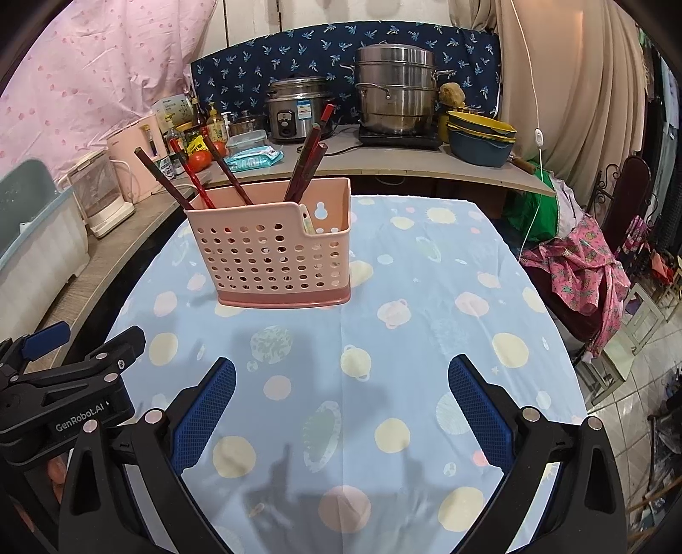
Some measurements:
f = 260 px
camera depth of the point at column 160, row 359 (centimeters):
27.6
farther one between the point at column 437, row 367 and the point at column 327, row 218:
point at column 327, row 218
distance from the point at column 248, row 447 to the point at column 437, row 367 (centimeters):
21.3
